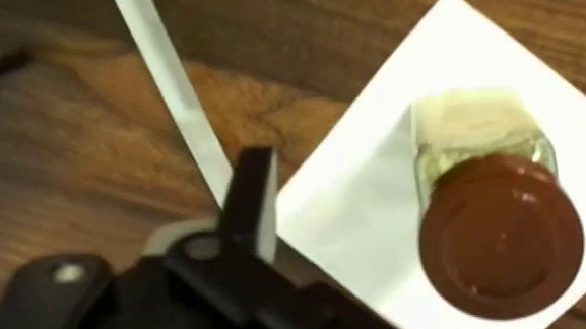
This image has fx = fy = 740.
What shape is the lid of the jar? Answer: Round
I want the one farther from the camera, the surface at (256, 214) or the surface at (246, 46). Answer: The surface at (246, 46).
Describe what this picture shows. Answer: A glass jar with a reddish-brown lid is on a white sheet on a dark wooden surface, with a pale strip to the left and part of a black gripper at the bottom.
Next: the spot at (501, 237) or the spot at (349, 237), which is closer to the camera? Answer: The spot at (501, 237).
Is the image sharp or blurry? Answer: Somewhat blurry
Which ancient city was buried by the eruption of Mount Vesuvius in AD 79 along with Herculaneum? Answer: Pompeii
